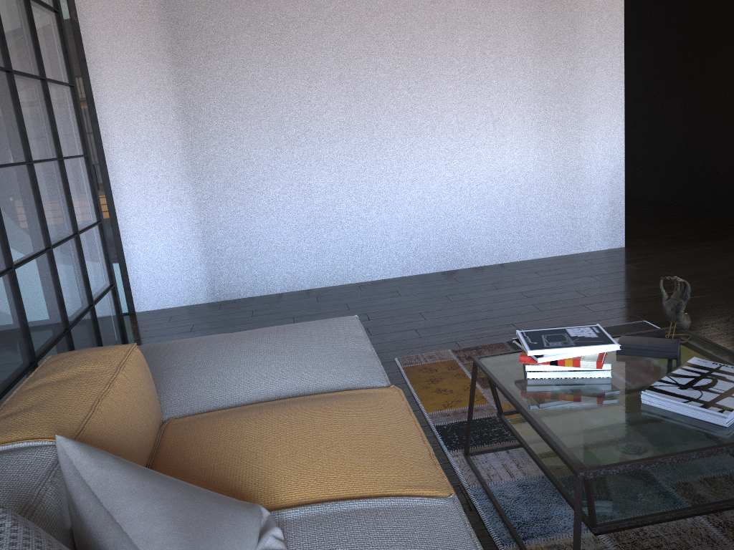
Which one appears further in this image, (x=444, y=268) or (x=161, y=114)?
(x=444, y=268)

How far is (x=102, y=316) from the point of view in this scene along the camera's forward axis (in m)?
3.46

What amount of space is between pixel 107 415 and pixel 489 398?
1682 mm

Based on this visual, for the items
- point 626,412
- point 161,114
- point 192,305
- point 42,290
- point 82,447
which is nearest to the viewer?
point 82,447

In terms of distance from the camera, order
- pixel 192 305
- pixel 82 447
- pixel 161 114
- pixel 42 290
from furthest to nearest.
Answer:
pixel 192 305 → pixel 161 114 → pixel 42 290 → pixel 82 447

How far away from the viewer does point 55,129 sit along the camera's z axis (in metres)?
3.07

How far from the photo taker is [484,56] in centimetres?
476

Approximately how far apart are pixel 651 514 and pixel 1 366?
6.84ft

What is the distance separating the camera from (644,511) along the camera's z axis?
160 cm

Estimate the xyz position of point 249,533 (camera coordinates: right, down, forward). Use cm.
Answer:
(-22, 47, 118)

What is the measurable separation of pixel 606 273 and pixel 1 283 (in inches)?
149

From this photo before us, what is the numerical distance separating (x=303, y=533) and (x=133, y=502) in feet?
1.16

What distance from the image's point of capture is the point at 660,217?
20.9ft

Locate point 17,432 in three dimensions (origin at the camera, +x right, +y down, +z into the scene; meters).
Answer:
(-0.75, 0.33, 1.36)

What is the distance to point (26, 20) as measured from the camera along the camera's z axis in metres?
2.89

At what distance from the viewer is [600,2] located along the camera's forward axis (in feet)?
15.7

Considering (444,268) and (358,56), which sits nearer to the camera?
(358,56)

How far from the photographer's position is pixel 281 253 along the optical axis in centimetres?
486

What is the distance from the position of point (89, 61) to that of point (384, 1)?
2.10 meters

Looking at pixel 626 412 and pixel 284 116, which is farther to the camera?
pixel 284 116

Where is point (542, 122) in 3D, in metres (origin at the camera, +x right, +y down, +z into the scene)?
(1.37, -1.22, 4.93)

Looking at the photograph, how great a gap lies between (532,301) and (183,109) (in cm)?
276

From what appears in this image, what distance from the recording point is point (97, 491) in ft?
3.75
